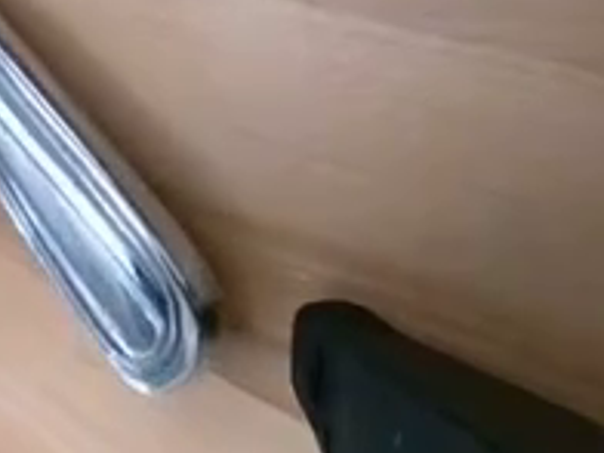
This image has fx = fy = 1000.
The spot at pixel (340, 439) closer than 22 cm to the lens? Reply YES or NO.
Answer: YES
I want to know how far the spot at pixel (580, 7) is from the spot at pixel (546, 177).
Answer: 1.4 cm
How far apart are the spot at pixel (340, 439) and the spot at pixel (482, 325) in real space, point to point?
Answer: 1.7 cm
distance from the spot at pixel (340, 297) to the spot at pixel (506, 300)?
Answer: 1.6 cm
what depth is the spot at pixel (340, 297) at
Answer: 10.5 cm
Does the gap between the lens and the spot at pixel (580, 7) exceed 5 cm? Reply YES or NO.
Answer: YES
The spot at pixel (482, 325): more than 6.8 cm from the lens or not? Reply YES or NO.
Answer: YES
